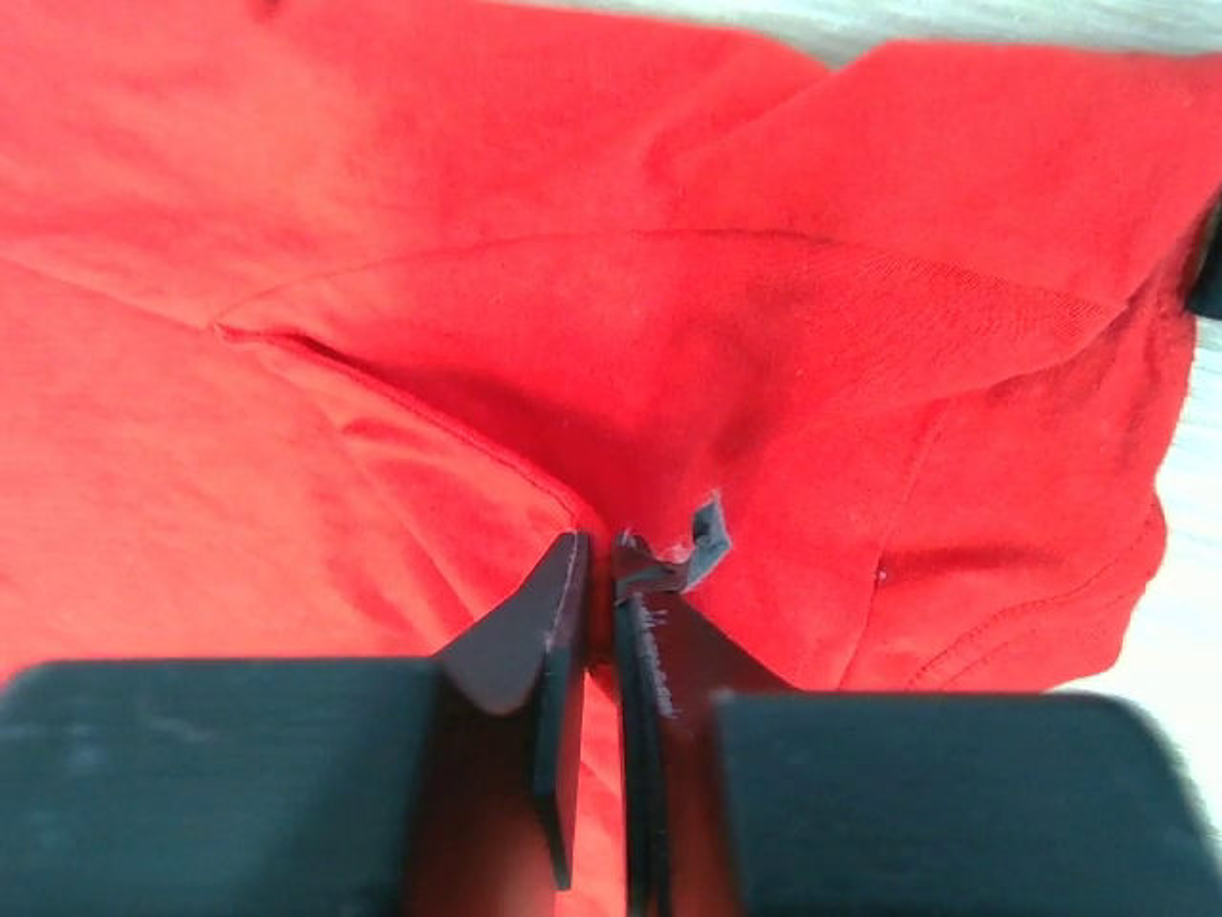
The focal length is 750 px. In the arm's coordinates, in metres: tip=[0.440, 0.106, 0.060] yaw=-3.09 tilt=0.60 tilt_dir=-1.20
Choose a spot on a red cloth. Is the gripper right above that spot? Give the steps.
Red cloth: at (388, 295)
Going straight down, the gripper lands at: (637, 482)
Gap right in the picture ≈ -0.063 m
Gap up in the picture ≈ 0.044 m
Picture right, in the arm's axes = (cos(yaw), sin(yaw)) = (cos(-3.09), sin(-3.09)) = (-0.999, -0.052)
Picture up, in the arm's axes = (-sin(yaw), cos(yaw)) = (0.052, -0.999)
Move = gap right · picture right + gap up · picture up = -0.063 · (-0.999, -0.052) + 0.044 · (0.052, -0.999) = (0.065, -0.041) m
Goal = tip + move = (0.440, 0.106) + (0.065, -0.041) = (0.505, 0.065) m
Length of the move = √(0.065² + (-0.041)²) = 0.077 m
Lined up (within 0.02 m)? 0.077 ≥ 0.02, so no
